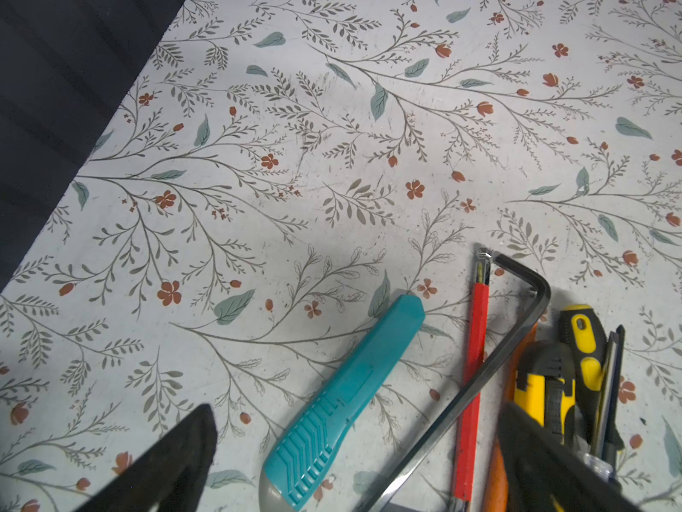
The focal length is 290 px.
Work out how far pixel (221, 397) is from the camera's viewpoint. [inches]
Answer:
8 inches.
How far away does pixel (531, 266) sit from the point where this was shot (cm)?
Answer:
22 centimetres.
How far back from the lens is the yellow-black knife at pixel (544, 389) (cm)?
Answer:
17 centimetres.
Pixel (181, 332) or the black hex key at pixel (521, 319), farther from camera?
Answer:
Pixel (181, 332).
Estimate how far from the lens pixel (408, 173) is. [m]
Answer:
0.25 metres.
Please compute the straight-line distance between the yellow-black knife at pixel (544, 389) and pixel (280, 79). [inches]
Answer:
13 inches.
